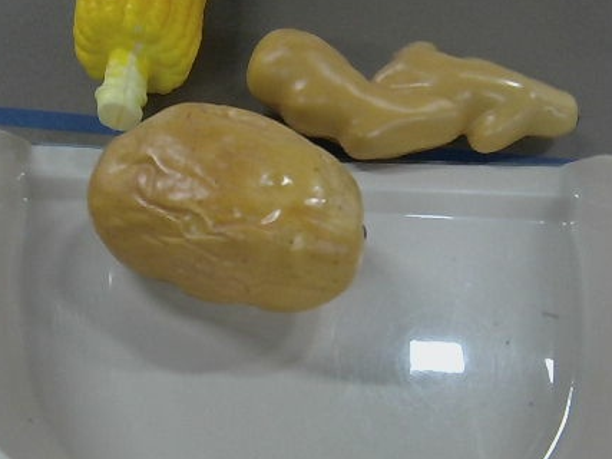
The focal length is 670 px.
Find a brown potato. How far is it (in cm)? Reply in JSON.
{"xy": [220, 204], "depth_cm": 19.4}
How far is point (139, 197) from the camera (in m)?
0.199
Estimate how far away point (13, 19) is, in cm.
30.8
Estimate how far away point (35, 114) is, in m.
0.282
